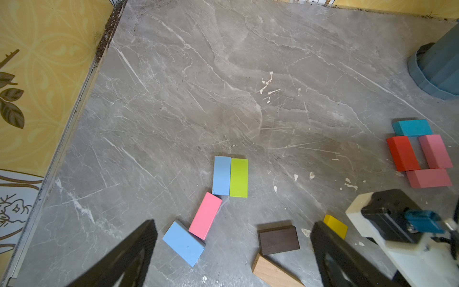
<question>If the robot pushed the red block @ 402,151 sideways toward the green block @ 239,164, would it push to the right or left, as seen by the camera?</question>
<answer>left</answer>
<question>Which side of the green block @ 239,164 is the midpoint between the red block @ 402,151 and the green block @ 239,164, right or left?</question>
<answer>right</answer>
